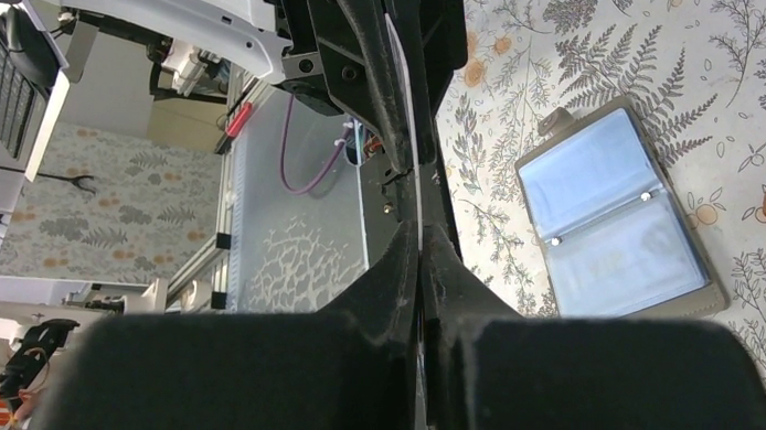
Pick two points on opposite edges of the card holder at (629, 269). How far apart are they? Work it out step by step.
Physical span ≈ 9.8 cm
Opposite edges: (544, 253), (673, 194)
Span in the image = sqrt((673 - 544)^2 + (253 - 194)^2) = 142 px
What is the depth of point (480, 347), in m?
0.034
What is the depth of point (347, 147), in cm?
62.0
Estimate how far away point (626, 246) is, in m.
0.305
